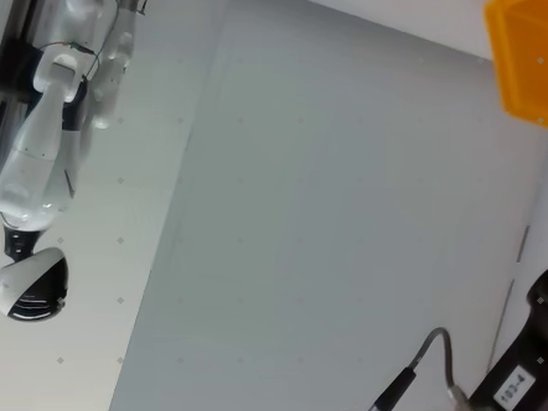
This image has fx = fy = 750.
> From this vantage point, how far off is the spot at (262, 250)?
That's 0.8 meters.
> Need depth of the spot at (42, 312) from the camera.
The depth is 2.1 meters.
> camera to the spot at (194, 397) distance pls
About 0.8 meters.
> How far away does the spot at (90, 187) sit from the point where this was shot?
The camera is 2.6 meters from the spot at (90, 187).
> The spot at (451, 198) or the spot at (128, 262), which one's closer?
the spot at (451, 198)
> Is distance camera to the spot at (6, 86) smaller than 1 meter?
No
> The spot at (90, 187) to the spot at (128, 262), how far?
Close to 0.3 meters.
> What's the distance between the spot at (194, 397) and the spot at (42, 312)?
Around 1.4 meters.
